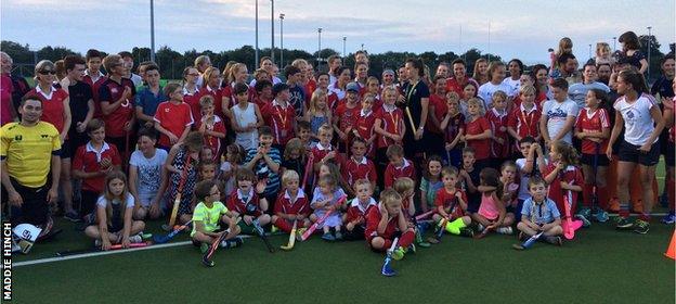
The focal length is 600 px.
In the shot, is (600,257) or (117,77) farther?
(117,77)

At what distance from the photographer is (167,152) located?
7.39m

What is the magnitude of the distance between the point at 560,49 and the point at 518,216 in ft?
10.6

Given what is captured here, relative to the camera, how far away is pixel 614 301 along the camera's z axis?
4418 millimetres

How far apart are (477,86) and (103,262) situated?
5569 millimetres

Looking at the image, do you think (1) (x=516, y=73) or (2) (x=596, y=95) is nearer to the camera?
(2) (x=596, y=95)

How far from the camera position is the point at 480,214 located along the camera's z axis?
6.75 metres

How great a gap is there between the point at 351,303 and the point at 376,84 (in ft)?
15.4

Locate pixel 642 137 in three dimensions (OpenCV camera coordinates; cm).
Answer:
(342, -16, 671)

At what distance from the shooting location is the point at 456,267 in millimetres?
5285

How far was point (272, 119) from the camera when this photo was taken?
7680 millimetres

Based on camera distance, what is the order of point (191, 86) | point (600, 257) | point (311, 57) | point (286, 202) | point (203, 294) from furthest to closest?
point (311, 57), point (191, 86), point (286, 202), point (600, 257), point (203, 294)

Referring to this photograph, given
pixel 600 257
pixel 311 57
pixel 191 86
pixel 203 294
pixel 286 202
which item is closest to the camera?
pixel 203 294

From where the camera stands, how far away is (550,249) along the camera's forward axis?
5.88 m

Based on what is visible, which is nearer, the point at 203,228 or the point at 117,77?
the point at 203,228

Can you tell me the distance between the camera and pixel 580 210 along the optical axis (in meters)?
7.39

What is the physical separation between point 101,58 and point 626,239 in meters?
6.69

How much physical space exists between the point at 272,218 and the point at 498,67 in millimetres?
3900

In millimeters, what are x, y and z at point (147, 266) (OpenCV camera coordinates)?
(-1687, 1014, 5312)

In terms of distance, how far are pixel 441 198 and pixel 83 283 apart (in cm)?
383

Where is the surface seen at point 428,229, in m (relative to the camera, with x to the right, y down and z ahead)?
(1.02, 0.88, 6.77)

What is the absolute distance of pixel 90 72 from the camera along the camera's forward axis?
7660 mm

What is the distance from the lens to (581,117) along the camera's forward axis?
740 cm
